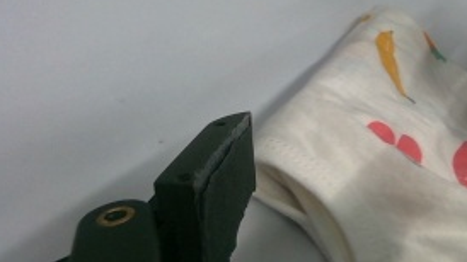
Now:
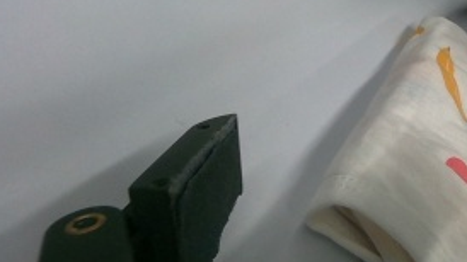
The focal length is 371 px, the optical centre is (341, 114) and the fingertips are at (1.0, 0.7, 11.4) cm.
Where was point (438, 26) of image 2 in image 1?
[383, 12]
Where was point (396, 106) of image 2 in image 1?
[323, 78]
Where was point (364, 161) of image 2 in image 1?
[285, 124]
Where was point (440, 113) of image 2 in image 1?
[372, 85]
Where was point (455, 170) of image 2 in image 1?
[376, 132]
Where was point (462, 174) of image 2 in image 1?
[384, 136]
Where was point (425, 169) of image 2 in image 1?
[342, 129]
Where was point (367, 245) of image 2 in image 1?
[292, 203]
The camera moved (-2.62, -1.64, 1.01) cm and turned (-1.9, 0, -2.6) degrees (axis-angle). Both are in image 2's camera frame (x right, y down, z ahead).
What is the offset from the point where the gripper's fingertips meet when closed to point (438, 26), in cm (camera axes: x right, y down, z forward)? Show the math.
Same point in image 1: (383, 12)
Lens distortion: small
With the camera's turn undone = (383, 12) rotated by (1.9, 0, 2.6) degrees = (388, 1)
Disparity in x = 388 - 438 = -50 px
Pixels from centre = 388 - 341 = 47 px
Depth = (focal length * move right - pixels from centre * move ahead) / disparity = (371 * (-2.62) - 47 * 1.01) / (-50) = (-972.02 - 47.47) / (-50) = -1019.49 / (-50) = 20.4 cm
Right of the camera = (x - centre x) * depth / focal length = (438 - 341) * 20.4 / 371 = 5.3 cm
Down from the camera = (y - centre y) * depth / focal length = (26 - 114) * 20.4 / 371 = -4.8 cm
Offset = (right, down, depth) - fingertips = (5.3, -4.8, 20.4) - (1.0, 0.7, 11.4) = (4.3, -5.5, 9.0) cm
Between the fingers? no
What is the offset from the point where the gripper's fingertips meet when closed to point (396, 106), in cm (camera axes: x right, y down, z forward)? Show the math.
Same point in image 1: (323, 78)
Lens distortion: small
With the camera's turn undone = (323, 78) rotated by (1.9, 0, 2.6) degrees = (325, 65)
Disparity in x = 325 - 396 = -71 px
Pixels from centre = 325 - 341 = -16 px
Depth = (focal length * move right - pixels from centre * move ahead) / disparity = (371 * (-2.62) - (-16) * 1.01) / (-71) = (-972.02 - (-16.16)) / (-71) = -955.86 / (-71) = 13.5 cm
Right of the camera = (x - centre x) * depth / focal length = (396 - 341) * 13.5 / 371 = 2.0 cm
Down from the camera = (y - centre y) * depth / focal length = (106 - 114) * 13.5 / 371 = -0.3 cm
Offset = (right, down, depth) - fingertips = (2.0, -0.3, 13.5) - (1.0, 0.7, 11.4) = (1.0, -1.0, 2.1) cm
Between the fingers? no
